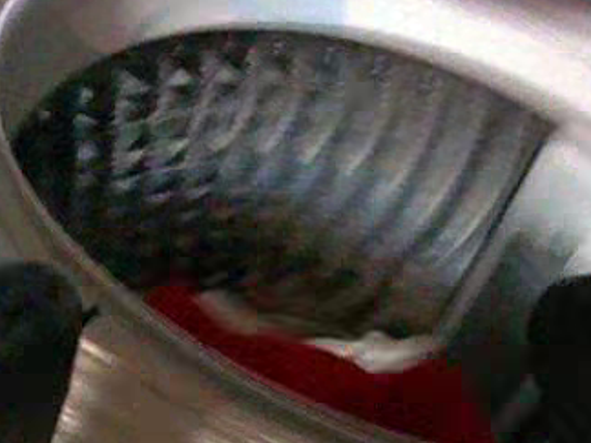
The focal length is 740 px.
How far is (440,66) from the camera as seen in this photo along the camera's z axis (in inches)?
21.38

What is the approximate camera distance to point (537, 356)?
10.3 centimetres

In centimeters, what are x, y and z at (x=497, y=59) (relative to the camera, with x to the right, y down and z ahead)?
(13.7, -11.1, 51.8)

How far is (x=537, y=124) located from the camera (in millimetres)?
546

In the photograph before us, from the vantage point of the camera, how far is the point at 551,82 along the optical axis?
507 millimetres

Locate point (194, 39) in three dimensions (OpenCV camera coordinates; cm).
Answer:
(-6.6, -11.9, 48.4)

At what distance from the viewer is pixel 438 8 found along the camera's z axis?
0.493 meters

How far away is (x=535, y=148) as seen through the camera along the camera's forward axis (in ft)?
1.836

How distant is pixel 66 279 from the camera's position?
0.310 ft

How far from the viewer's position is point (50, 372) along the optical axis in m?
0.084

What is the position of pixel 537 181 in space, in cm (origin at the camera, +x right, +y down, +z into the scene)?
(18.1, -3.0, 56.6)

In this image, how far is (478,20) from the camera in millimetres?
496
